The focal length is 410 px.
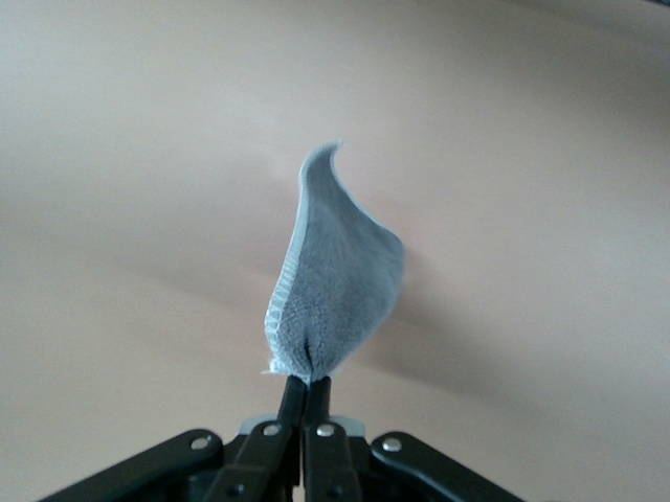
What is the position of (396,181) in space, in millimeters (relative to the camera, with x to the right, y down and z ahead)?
(65, -79, 452)

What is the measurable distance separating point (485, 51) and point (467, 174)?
0.132 m

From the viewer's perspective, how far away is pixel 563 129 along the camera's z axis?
42.8 centimetres

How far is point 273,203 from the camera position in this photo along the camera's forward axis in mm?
472

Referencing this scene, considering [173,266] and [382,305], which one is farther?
[173,266]

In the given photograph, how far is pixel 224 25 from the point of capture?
468 mm

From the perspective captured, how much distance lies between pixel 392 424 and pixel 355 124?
13.62 inches

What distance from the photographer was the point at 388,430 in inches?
18.48

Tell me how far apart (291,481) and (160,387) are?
439mm

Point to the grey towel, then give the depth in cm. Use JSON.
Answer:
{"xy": [337, 276], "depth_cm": 20.2}

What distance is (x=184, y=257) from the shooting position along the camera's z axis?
1.604ft

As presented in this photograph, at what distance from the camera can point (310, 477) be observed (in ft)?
0.301

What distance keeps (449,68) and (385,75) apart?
0.069 metres

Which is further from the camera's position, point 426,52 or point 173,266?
point 173,266

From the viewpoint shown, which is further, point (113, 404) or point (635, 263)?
point (113, 404)

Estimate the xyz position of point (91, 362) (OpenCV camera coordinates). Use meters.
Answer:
(-0.314, 0.140, 0.512)

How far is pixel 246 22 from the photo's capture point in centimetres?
46.4

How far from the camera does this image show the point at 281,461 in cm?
10.6
